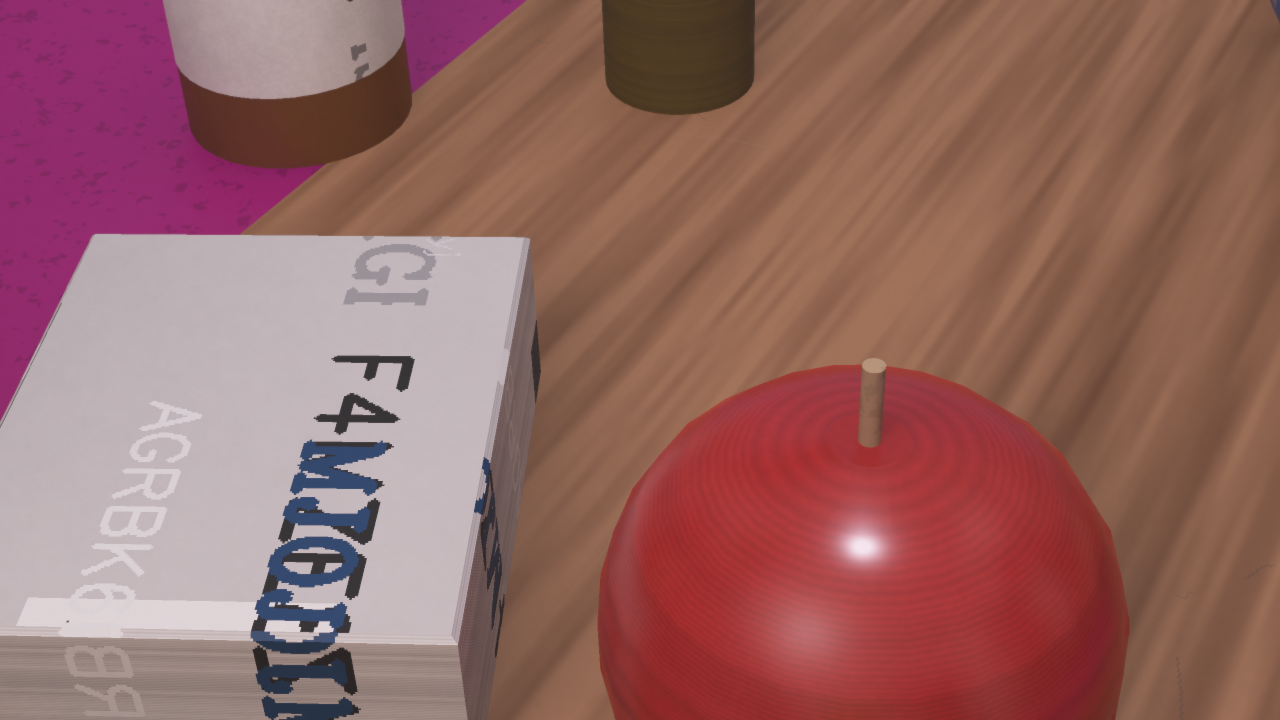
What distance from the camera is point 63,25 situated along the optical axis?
39.8 cm

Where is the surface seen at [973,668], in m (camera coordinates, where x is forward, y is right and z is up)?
(0.189, 0.034, -0.031)

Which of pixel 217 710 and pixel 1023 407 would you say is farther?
pixel 1023 407

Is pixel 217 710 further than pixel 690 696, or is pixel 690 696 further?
pixel 217 710

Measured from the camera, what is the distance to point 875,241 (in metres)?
0.326

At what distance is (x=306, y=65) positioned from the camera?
1.108 feet

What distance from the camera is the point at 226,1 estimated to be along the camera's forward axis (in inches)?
12.96

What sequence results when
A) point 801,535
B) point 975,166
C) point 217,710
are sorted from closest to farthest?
point 801,535, point 217,710, point 975,166

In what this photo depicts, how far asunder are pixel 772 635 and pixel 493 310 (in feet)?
0.300

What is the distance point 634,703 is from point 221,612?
0.174 feet

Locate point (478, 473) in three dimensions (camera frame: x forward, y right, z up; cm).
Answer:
(24.1, -2.1, -1.5)

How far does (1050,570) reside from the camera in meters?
0.196

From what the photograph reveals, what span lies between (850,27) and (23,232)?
167mm

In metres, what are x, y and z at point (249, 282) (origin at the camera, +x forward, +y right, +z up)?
(0.275, -0.057, 0.011)

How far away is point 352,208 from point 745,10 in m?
0.083

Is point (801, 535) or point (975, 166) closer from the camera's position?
point (801, 535)

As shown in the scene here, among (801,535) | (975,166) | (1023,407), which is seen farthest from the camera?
(975,166)

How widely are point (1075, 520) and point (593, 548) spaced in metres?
0.086

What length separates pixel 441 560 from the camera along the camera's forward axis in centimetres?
22.9

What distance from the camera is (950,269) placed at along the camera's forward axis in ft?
1.047

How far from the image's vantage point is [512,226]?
333 millimetres

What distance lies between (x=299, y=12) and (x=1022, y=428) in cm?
17.3

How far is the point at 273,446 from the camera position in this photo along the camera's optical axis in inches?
9.71
